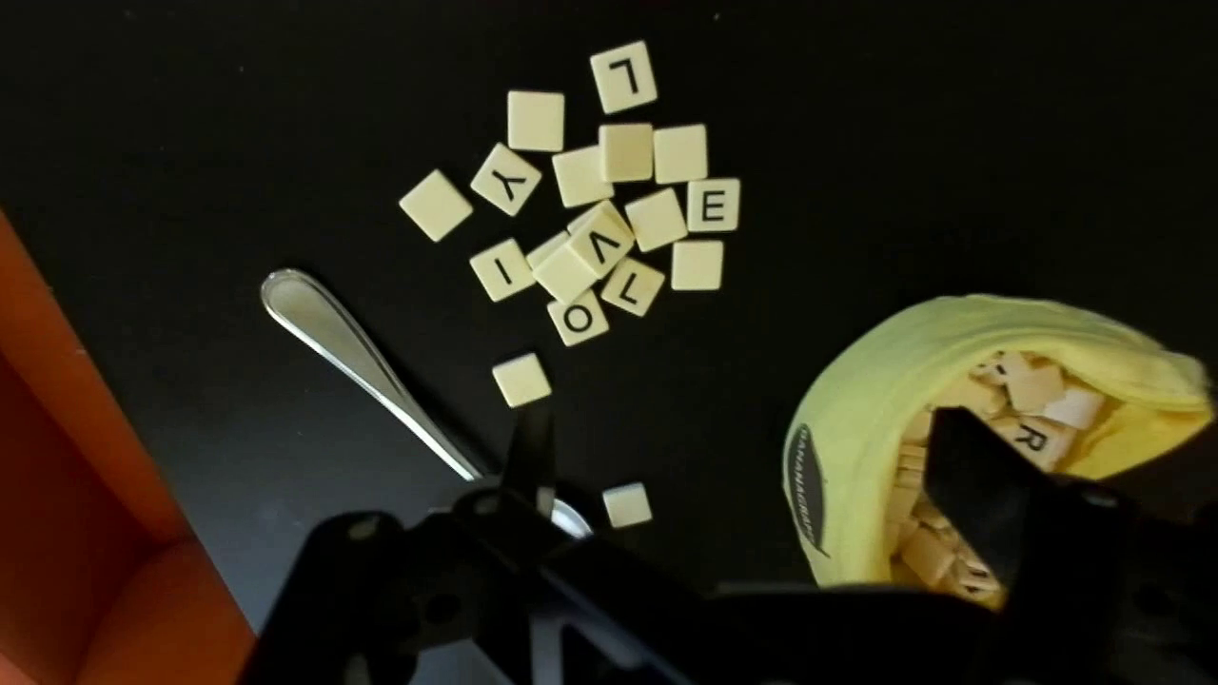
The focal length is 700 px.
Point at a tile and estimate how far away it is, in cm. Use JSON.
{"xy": [433, 203], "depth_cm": 24.7}
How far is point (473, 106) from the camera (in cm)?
23.6
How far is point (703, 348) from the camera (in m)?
0.280
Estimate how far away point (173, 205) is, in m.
0.243
